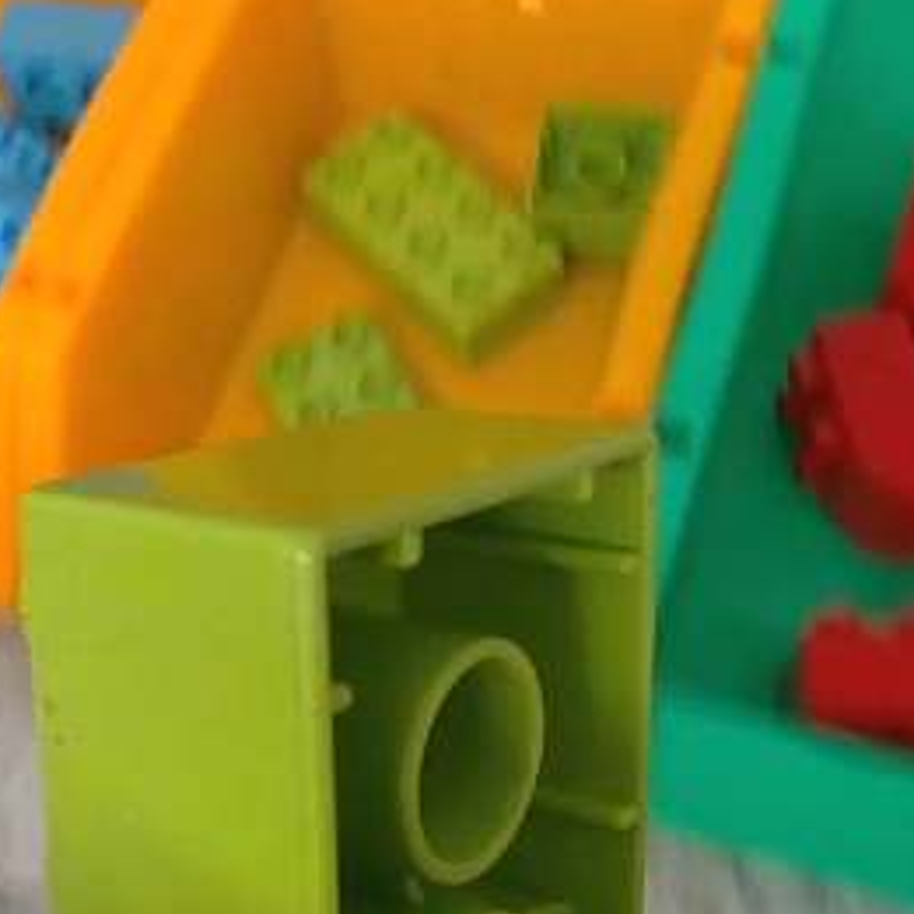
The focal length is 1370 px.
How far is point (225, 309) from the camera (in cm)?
33.6
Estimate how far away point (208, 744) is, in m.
0.06
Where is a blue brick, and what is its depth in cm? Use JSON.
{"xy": [50, 43], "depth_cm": 36.2}
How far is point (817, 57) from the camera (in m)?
0.27
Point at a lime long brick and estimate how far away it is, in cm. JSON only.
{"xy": [285, 908], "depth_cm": 6.0}
